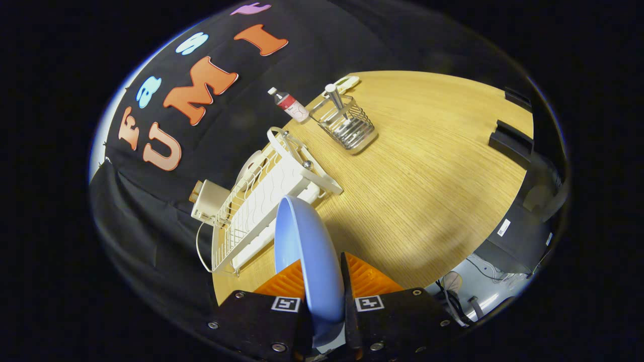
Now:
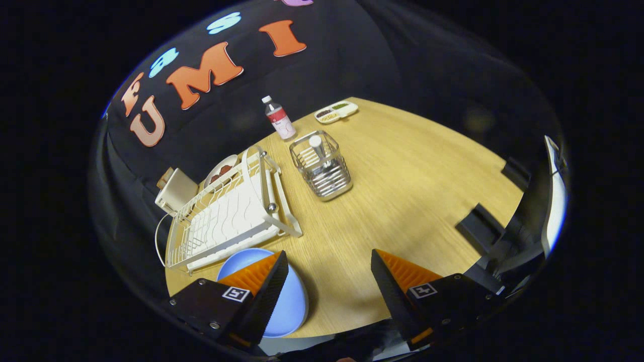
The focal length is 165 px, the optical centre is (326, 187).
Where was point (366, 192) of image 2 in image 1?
[392, 136]
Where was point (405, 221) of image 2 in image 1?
[439, 149]
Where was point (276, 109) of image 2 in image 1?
[285, 96]
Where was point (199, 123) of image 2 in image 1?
[214, 132]
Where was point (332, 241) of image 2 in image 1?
[375, 187]
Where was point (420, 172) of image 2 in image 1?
[436, 108]
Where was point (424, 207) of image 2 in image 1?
[452, 134]
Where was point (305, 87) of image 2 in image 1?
[303, 75]
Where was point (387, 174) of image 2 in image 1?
[407, 117]
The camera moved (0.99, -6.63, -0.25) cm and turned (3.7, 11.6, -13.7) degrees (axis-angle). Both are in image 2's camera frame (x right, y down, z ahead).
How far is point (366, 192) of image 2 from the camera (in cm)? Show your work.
In image 1: (392, 136)
Lens distortion: too large to triangulate
Depth by eye ≈ 26.7 cm
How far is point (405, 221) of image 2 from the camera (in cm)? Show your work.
In image 1: (439, 149)
Lens distortion: too large to triangulate
Depth by eye ≈ 20.5 cm
